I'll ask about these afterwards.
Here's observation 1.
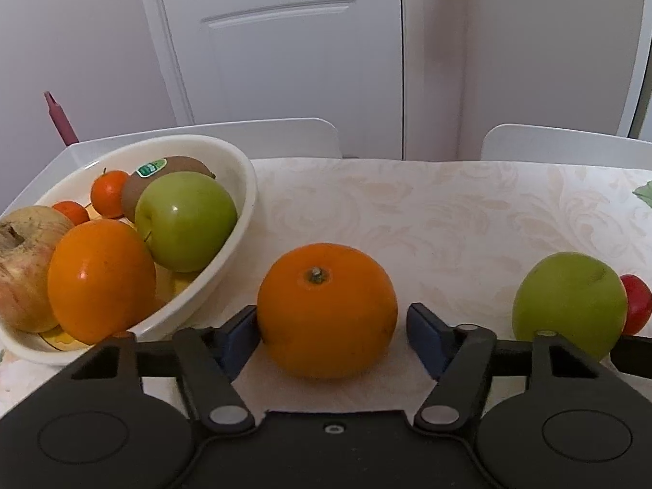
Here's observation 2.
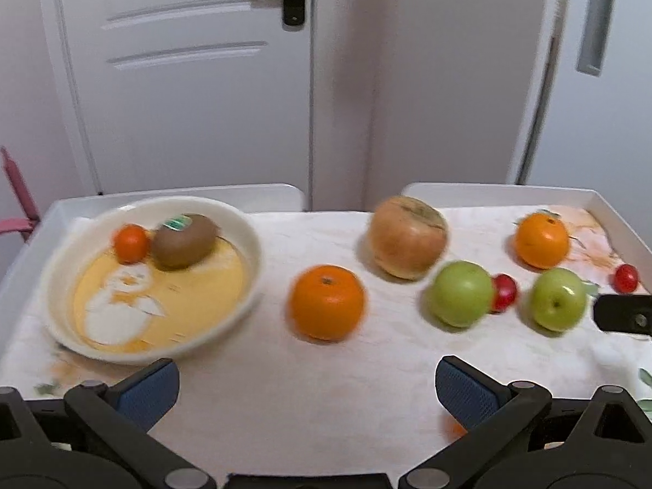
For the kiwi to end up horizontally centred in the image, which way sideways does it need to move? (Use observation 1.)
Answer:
right
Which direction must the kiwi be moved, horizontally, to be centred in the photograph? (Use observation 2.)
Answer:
right
